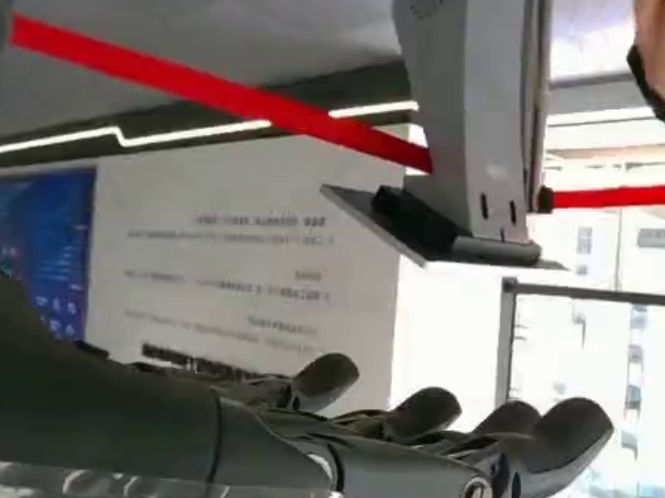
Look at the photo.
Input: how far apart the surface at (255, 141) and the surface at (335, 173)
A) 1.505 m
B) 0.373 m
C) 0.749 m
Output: C) 0.749 m
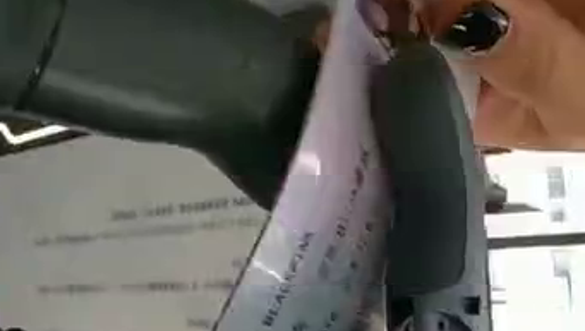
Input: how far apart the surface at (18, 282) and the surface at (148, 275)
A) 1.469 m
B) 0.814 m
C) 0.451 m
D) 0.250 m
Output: A) 1.469 m
